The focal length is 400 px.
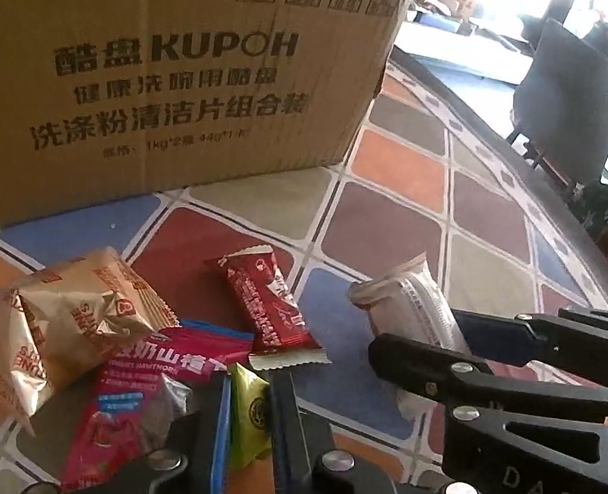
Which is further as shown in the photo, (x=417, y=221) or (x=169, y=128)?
(x=417, y=221)

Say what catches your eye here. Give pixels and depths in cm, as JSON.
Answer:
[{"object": "cardboard box", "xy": [150, 59], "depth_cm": 14.0}, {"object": "dark chair", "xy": [569, 112], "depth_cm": 103.5}, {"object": "small yellow-green packet", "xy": [248, 417], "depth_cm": 10.8}, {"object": "pink-red bag", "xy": [137, 400], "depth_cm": 11.8}, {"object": "dark red candy wrapper", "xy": [271, 308], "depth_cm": 15.6}]

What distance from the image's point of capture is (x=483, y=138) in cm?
35.7

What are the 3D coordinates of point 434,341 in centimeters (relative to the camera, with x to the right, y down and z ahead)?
(5.4, 3.7, 15.6)

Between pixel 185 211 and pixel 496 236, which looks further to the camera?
pixel 496 236

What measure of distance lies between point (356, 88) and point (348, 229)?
78 mm

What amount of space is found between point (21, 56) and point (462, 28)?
2693mm

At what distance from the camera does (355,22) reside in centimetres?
16.8

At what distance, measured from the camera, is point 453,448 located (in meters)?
0.088

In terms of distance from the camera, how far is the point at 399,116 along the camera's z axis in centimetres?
33.0

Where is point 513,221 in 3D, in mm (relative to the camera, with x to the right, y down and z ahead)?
(162, -22, 280)

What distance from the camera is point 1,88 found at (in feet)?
0.366

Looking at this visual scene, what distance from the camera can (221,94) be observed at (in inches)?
6.73

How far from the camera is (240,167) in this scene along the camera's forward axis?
0.217 m

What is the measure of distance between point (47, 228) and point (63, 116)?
64 millimetres

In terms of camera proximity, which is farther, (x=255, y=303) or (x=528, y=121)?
(x=528, y=121)

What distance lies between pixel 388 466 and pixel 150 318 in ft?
0.358

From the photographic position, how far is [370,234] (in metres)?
0.224
